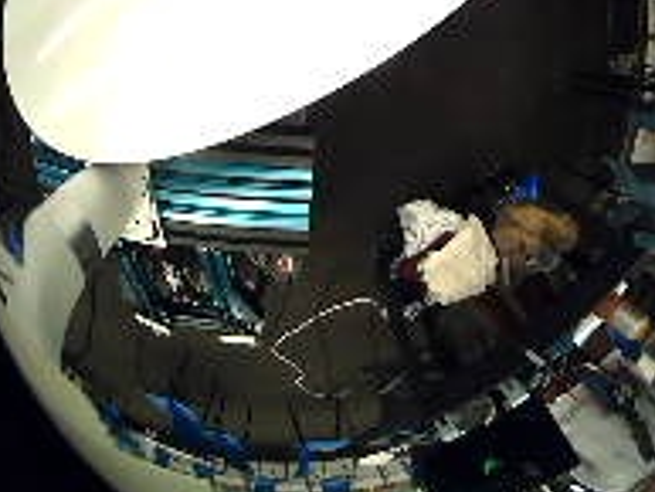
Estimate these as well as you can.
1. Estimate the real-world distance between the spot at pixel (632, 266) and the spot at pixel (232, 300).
42 inches
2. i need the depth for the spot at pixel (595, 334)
25 inches
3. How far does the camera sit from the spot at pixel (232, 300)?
22 inches
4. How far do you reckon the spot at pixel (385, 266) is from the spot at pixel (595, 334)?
38 inches
